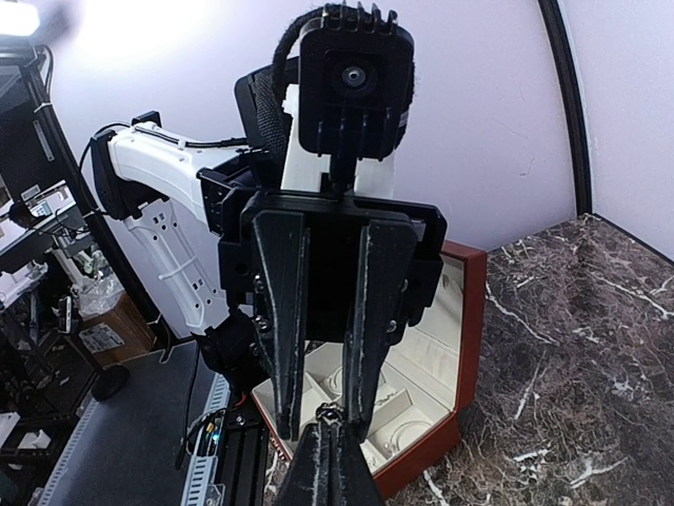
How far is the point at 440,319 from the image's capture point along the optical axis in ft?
1.165

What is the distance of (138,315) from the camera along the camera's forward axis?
767mm

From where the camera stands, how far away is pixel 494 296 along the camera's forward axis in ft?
1.807

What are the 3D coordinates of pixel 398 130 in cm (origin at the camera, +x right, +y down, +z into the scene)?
(2.5, -4.4, 12.2)

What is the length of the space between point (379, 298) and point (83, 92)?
73.2cm

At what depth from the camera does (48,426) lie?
23.39 inches

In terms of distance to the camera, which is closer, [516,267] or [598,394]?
[598,394]

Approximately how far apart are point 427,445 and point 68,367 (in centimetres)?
342.5

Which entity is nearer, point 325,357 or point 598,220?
point 325,357

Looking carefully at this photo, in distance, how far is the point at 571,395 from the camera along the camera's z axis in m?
0.340

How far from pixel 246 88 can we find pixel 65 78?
616 millimetres

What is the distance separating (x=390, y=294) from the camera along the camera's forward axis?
0.394 ft

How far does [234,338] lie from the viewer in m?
0.506

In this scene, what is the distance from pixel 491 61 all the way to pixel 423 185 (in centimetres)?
27.9

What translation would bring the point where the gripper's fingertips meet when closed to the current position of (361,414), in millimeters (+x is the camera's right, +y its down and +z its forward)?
(9, -6, 2)

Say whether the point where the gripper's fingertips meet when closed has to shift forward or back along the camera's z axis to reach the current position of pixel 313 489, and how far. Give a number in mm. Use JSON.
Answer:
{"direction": "back", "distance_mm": 31}

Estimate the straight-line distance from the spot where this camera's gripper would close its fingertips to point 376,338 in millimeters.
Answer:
34

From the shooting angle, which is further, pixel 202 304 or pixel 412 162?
pixel 412 162

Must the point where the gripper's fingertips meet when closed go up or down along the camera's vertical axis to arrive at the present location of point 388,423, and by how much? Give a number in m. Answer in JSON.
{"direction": "down", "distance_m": 0.159}

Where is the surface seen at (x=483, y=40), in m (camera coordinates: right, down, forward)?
(0.291, -0.396, 0.548)

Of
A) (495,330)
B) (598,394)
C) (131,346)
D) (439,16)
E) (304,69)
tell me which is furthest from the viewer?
(131,346)

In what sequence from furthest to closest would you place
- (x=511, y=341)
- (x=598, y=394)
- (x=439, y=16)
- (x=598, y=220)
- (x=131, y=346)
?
(x=131, y=346) > (x=598, y=220) > (x=439, y=16) > (x=511, y=341) > (x=598, y=394)

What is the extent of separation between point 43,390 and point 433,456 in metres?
3.443

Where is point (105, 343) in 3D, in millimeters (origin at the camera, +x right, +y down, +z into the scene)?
(-544, 219, 756)

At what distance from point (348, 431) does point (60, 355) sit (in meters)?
4.005

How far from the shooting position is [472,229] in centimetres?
70.8

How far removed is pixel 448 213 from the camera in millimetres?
691
